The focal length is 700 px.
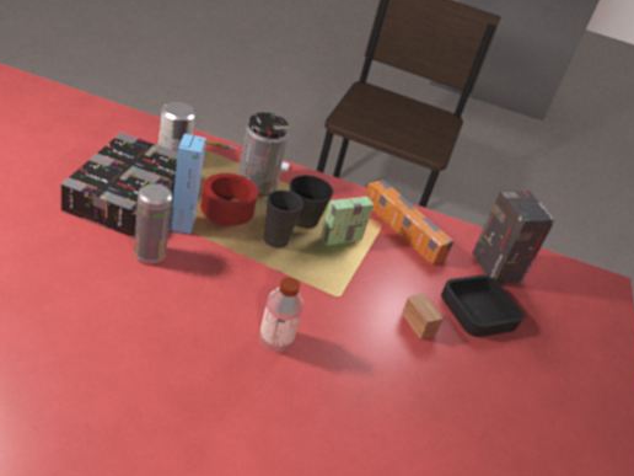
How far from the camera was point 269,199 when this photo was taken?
1257 mm

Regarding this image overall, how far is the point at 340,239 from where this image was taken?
1328mm

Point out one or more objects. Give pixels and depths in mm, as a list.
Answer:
- cup (281, 219): 1234 mm
- block (422, 315): 1169 mm
- box (187, 183): 1192 mm

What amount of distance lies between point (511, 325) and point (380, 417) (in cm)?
33.6

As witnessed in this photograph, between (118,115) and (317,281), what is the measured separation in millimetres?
622

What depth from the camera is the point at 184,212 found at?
122.9cm

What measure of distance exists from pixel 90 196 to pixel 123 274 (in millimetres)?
157

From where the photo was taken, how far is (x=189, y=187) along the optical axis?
3.926 ft

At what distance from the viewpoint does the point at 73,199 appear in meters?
1.213

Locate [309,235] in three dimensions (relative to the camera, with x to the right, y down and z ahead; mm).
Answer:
(-15, -5, 1335)

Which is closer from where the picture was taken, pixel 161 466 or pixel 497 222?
pixel 161 466

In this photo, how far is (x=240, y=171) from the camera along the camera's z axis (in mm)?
1390

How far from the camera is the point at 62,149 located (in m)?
1.380

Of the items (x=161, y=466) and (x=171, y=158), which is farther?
(x=171, y=158)

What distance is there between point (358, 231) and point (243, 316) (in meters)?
0.315

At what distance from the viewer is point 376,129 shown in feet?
7.853

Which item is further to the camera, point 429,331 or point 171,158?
point 171,158

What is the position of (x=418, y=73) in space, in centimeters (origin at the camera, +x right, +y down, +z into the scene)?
(37.3, -60.6, 257.0)
